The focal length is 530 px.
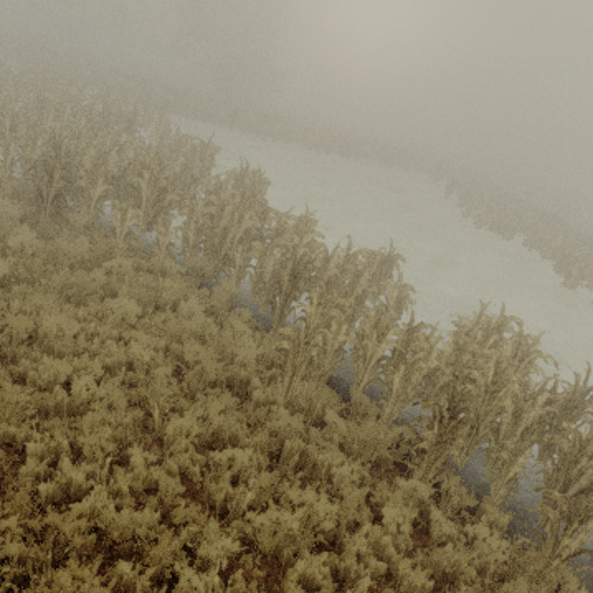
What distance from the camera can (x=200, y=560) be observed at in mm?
5504

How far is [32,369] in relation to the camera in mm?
7528

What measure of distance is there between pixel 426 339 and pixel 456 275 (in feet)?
37.5

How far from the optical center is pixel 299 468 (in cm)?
749

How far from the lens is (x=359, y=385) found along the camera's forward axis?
9588 millimetres

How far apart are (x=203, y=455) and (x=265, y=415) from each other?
102cm

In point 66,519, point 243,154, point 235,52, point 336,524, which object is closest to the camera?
point 66,519

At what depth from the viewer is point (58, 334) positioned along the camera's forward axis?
810 cm

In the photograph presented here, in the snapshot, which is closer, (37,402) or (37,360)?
(37,402)

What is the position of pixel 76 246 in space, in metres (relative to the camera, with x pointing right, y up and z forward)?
(-4.54, 1.05, 10.77)

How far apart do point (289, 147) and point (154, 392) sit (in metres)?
34.3

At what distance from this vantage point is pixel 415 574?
19.8 feet

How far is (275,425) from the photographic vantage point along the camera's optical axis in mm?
7290

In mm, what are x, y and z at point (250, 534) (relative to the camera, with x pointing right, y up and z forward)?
(-513, -2590, 5996)

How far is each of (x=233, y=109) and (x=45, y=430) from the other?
34930mm

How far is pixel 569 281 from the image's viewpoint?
2356 centimetres

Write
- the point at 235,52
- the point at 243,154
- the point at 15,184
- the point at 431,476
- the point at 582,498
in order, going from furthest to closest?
the point at 235,52
the point at 243,154
the point at 15,184
the point at 582,498
the point at 431,476

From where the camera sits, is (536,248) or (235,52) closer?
(536,248)

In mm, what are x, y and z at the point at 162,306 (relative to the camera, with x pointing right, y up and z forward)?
(-2614, -162, 10289)

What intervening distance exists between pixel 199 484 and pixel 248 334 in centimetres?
355

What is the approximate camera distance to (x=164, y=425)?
7136 millimetres

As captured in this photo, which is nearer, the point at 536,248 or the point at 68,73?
the point at 536,248
